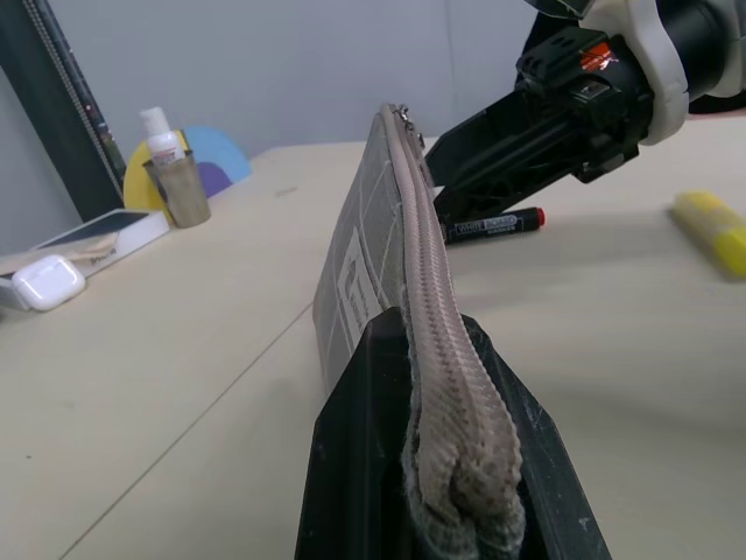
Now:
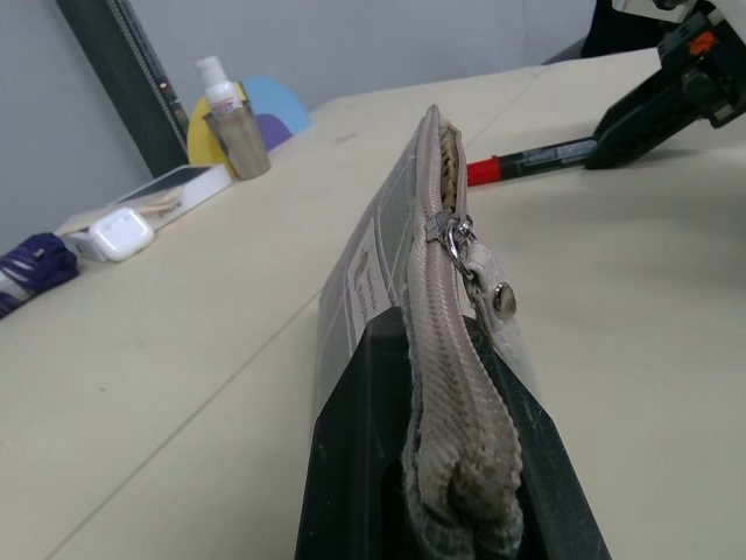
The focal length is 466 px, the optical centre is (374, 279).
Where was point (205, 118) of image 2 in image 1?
[145, 165]
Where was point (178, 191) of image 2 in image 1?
[113, 238]
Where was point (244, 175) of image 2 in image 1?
[183, 223]
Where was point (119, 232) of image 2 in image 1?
[47, 280]
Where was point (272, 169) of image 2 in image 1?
[212, 218]
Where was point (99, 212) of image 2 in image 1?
[22, 257]
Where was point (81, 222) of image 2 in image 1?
[2, 266]
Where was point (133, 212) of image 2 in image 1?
[63, 260]
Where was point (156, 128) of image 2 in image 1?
[87, 166]
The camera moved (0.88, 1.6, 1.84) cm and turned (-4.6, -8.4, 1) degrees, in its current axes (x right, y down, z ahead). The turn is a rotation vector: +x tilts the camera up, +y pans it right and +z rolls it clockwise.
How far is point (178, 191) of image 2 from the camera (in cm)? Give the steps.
Same point in image 1: (113, 238)
Lens distortion: small
With the camera's turn undone = (113, 238) rotated by (4.6, 8.4, -1) degrees = (194, 208)
Parallax in y = 208 − 191 = 17 px
Pixels from centre = 208 − 279 = -71 px
Depth = (focal length × move down − pixels from centre × move ahead) ÷ parallax = (466 × 1.6 − (-71) × 1.84) ÷ 17 = (745.6 − (-130.64)) ÷ 17 = 876.24 ÷ 17 = 51.5 cm
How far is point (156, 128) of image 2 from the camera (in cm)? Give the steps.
Same point in image 1: (87, 166)
Lens distortion: small
With the camera's turn undone = (87, 166) rotated by (4.6, 8.4, -1) degrees = (167, 140)
Parallax in y = 140 − 128 = 12 px
Pixels from centre = 140 − 279 = -139 px
Depth = (focal length × move down − pixels from centre × move ahead) ÷ parallax = (466 × 1.6 − (-139) × 1.84) ÷ 12 = (745.6 − (-255.76)) ÷ 12 = 1001.36 ÷ 12 = 83.4 cm
